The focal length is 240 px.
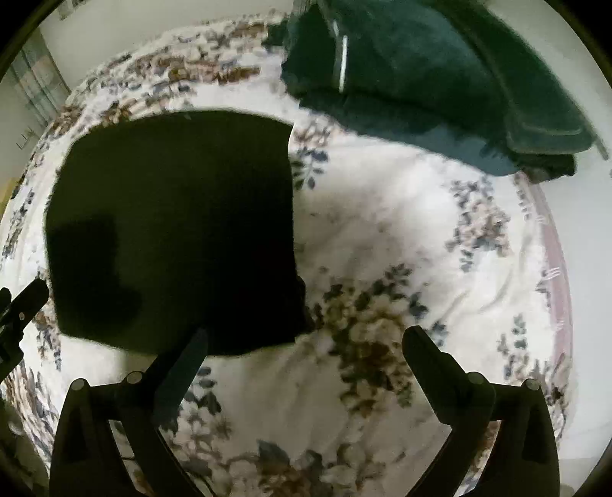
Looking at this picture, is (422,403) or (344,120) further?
(344,120)

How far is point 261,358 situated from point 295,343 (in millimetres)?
39

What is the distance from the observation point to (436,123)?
11.09 inches

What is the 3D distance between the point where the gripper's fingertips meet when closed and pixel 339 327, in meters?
0.116

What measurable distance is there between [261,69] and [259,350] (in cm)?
47.8

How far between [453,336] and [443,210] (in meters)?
0.171

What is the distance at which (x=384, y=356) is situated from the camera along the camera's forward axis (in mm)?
229

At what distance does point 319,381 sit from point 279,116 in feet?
1.167

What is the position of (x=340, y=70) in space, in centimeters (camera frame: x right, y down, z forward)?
(4.9, -27.5, 25.5)

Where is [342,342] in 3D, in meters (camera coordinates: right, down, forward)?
(0.036, 0.085, 0.231)

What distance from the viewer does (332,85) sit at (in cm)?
27.7

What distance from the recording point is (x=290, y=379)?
217mm

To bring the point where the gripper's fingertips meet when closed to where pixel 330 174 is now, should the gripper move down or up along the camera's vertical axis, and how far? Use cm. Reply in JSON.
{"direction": "up", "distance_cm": 14.5}

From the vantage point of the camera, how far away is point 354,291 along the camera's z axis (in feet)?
0.809

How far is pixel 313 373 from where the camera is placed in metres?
0.221

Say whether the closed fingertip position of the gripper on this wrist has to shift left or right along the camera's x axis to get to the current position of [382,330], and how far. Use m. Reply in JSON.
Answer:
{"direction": "right", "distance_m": 0.081}

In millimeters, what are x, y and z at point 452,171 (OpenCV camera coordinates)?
(236, -144, 306)

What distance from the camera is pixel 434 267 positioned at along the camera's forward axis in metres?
0.263

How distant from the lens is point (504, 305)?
255 millimetres

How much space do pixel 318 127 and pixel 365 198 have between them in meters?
0.134

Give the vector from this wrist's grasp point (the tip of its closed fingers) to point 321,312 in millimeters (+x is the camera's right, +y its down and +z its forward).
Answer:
(14, 17, 107)

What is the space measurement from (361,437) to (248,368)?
14.9 cm

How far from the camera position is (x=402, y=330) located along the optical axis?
0.239 meters
